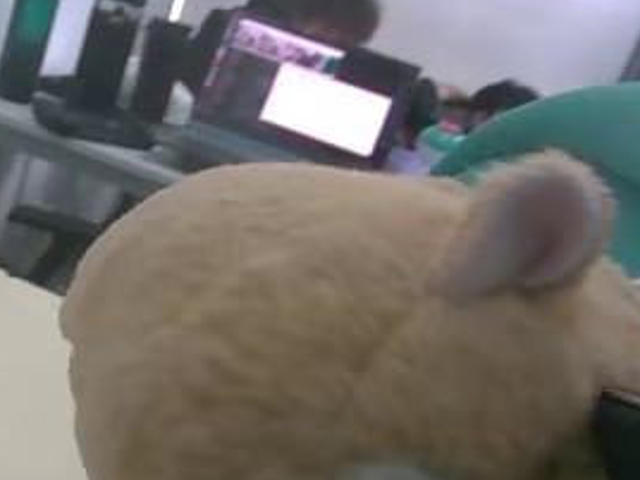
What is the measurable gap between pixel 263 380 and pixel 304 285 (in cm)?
1.1

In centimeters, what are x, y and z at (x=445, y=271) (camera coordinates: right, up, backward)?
(1.2, -0.3, -9.9)

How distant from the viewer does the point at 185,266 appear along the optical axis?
0.104 metres

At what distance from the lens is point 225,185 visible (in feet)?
0.356

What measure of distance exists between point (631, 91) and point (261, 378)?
9.9 cm

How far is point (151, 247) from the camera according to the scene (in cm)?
10.5

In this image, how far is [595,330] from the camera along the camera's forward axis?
10.2 cm

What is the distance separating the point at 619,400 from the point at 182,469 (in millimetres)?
45

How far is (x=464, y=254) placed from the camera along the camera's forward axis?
9.8cm

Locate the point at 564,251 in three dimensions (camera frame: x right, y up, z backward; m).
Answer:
(0.024, -0.001, -0.099)

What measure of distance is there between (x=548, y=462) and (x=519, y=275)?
1.9 centimetres

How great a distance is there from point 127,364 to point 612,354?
51 mm

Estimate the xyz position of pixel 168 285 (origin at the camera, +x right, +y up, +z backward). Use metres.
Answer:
(-0.017, -0.005, -0.104)

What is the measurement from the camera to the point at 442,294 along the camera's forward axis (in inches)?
3.91

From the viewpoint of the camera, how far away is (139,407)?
0.100m

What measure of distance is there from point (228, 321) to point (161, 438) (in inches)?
0.57

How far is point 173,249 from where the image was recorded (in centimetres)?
10.4

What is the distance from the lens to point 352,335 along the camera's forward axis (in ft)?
0.331
